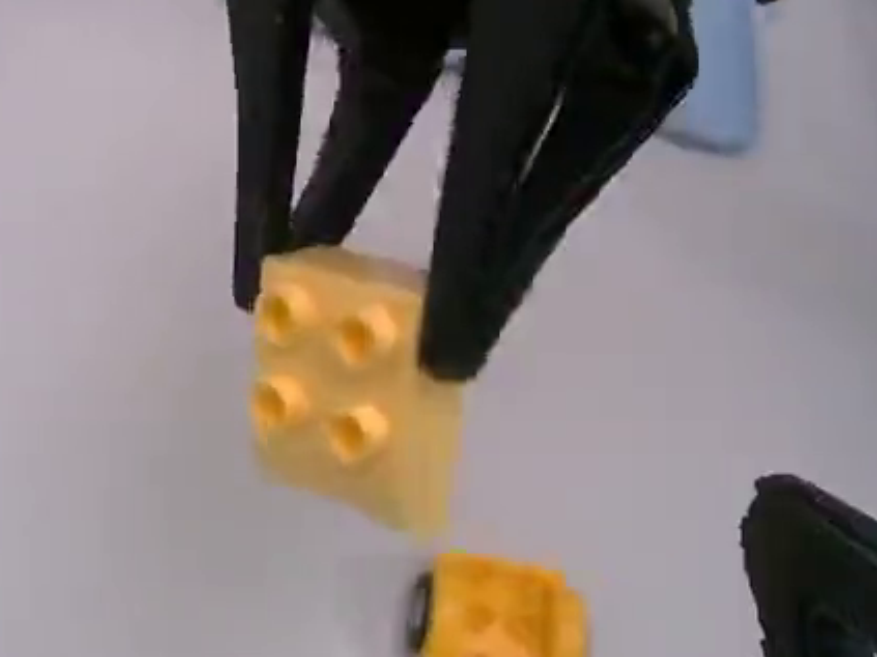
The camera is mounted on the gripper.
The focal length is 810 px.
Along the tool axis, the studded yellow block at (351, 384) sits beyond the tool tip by 37 millimetres.
